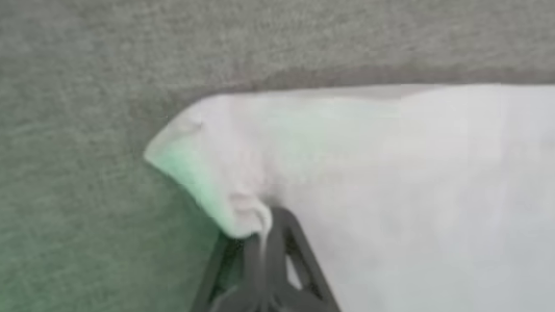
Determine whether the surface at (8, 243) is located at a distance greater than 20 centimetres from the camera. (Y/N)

N

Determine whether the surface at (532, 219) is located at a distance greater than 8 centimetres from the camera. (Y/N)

Y

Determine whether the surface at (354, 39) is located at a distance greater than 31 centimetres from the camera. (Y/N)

N

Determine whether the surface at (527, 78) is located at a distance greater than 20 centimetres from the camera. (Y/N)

N

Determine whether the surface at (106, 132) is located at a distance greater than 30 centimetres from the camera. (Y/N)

N

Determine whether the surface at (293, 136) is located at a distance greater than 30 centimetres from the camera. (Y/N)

N

